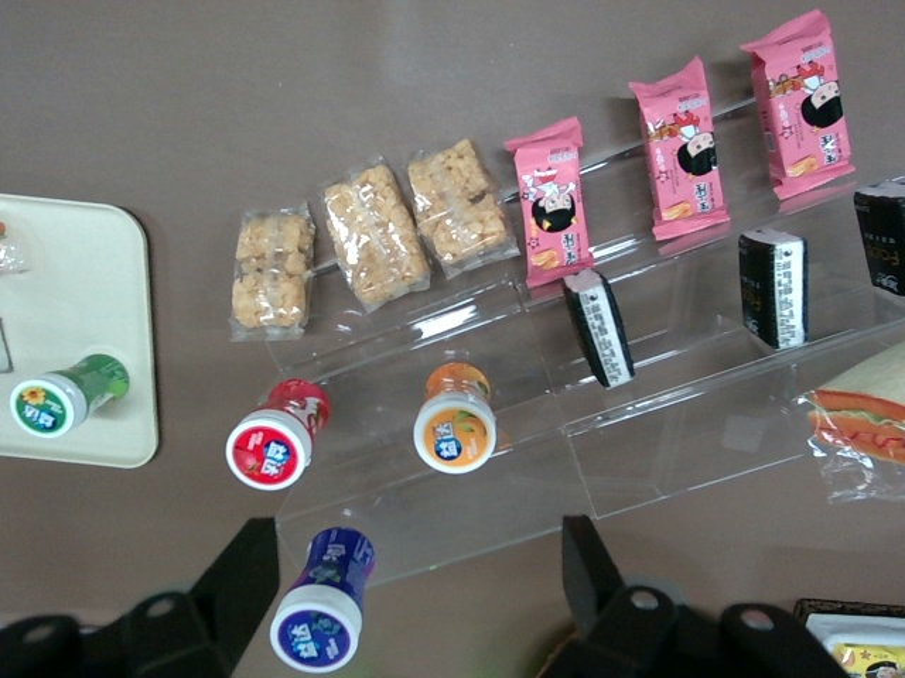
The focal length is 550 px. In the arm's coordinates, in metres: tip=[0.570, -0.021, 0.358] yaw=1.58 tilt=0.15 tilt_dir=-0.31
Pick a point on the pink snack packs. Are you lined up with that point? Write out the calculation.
Pink snack packs: pixel (682, 127)
Spot straight below the gripper: (467, 294)
Offset right in the image ≈ 0.163 m
Offset up in the image ≈ 0.135 m
Image right, in the arm's axes = (cos(yaw), sin(yaw)) = (cos(1.58), sin(1.58)) = (-0.009, 1.000)
Image up, in the arm's axes = (-sin(yaw), cos(yaw)) = (-1.000, -0.009)
Move = offset right · image right + offset up · image up = 0.163 · (-0.009, 1.000) + 0.135 · (-1.000, -0.009) = (-0.136, 0.162) m
New position = tip + move = (0.570, -0.021) + (-0.136, 0.162) = (0.434, 0.141) m
Length of the move = √((-0.136)² + 0.162²) = 0.212 m
Lined up (within 0.02 m)? 0.212 ≥ 0.02, so no
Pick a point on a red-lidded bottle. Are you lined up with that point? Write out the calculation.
Red-lidded bottle: pixel (275, 444)
Spot straight below the gripper: (467, 294)
Offset right in the image ≈ -0.126 m
Offset up in the image ≈ -0.071 m
Image right, in the arm's axes = (cos(yaw), sin(yaw)) = (cos(1.58), sin(1.58)) = (-0.009, 1.000)
Image up, in the arm's axes = (-sin(yaw), cos(yaw)) = (-1.000, -0.009)
Move = offset right · image right + offset up · image up = -0.126 · (-0.009, 1.000) + (-0.071) · (-1.000, -0.009) = (0.072, -0.125) m
New position = tip + move = (0.570, -0.021) + (0.072, -0.125) = (0.642, -0.146) m
Length of the move = √(0.072² + (-0.125)²) = 0.144 m
Lined up (within 0.02 m)? 0.144 ≥ 0.02, so no
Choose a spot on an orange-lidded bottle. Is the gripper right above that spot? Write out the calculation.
Orange-lidded bottle: pixel (456, 417)
Spot straight below the gripper: (467, 294)
Offset right in the image ≈ -0.002 m
Offset up in the image ≈ -0.051 m
Image right, in the arm's axes = (cos(yaw), sin(yaw)) = (cos(1.58), sin(1.58)) = (-0.009, 1.000)
Image up, in the arm's axes = (-sin(yaw), cos(yaw)) = (-1.000, -0.009)
Move = offset right · image right + offset up · image up = -0.002 · (-0.009, 1.000) + (-0.051) · (-1.000, -0.009) = (0.051, -0.002) m
New position = tip + move = (0.570, -0.021) + (0.051, -0.002) = (0.621, -0.023) m
Length of the move = √(0.051² + (-0.002)²) = 0.051 m
Lined up (within 0.02 m)? 0.051 ≥ 0.02, so no
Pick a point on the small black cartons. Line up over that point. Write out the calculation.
Small black cartons: pixel (598, 328)
Spot straight below the gripper: (467, 294)
Offset right in the image ≈ 0.093 m
Offset up in the image ≈ 0.001 m
Image right, in the arm's axes = (cos(yaw), sin(yaw)) = (cos(1.58), sin(1.58)) = (-0.009, 1.000)
Image up, in the arm's axes = (-sin(yaw), cos(yaw)) = (-1.000, -0.009)
Move = offset right · image right + offset up · image up = 0.093 · (-0.009, 1.000) + 0.001 · (-1.000, -0.009) = (-0.002, 0.093) m
New position = tip + move = (0.570, -0.021) + (-0.002, 0.093) = (0.568, 0.072) m
Length of the move = √((-0.002)² + 0.093²) = 0.093 m
Lined up to begin with (within 0.02 m)? 0.093 ≥ 0.02, so no
